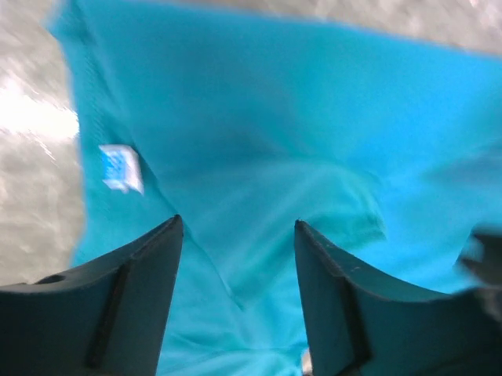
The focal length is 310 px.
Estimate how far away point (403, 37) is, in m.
0.205
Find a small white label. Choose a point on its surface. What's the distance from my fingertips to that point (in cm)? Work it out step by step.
Where the fingertips would meet: at (237, 226), depth ≈ 14.9 cm
Small white label: at (121, 160), depth ≈ 18.0 cm
Forward = object depth - fingertip depth = 18.0 - 14.9 = 3.1 cm
Right of the fingertips ≈ -7.0 cm
Down from the fingertips ≈ -3.5 cm
Straight-line distance = √(forward² + right² + down²) = √(3.1² + (-7.0)² + (-3.5)²) = 8.4 cm
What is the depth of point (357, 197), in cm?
26.4
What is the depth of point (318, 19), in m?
0.181
